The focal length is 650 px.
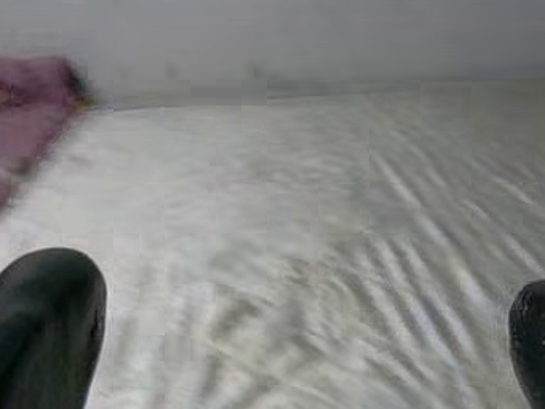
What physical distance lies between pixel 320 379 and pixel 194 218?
36.8cm

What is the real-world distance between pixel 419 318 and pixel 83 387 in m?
0.504

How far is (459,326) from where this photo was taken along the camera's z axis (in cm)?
55.2

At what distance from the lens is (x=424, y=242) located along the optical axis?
2.355ft

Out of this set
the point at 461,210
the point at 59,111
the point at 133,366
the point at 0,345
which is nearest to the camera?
the point at 0,345

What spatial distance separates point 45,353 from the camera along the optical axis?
0.075 meters

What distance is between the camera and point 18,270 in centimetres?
8.9

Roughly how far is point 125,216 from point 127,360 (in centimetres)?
33.0

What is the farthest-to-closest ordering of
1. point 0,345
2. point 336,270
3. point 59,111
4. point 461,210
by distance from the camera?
point 59,111, point 461,210, point 336,270, point 0,345

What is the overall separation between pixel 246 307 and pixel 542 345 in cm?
51.8

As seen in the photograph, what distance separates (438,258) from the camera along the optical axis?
67.8 cm

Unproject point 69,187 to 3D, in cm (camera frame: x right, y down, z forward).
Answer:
(-29.4, -2.2, 94.7)

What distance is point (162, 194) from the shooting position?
90.3 cm

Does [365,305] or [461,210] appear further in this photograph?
[461,210]

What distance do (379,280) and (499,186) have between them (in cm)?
31.6

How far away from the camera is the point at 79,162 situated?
1.064 m

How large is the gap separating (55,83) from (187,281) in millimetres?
806

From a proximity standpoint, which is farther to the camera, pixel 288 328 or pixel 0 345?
pixel 288 328

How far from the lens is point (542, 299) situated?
93mm

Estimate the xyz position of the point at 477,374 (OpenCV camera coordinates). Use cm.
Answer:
(15.6, 13.0, 48.7)

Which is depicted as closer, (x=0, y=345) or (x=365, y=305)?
(x=0, y=345)

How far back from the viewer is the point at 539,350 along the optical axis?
93mm

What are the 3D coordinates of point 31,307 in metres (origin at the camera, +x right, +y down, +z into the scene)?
(-0.029, 0.013, 0.078)
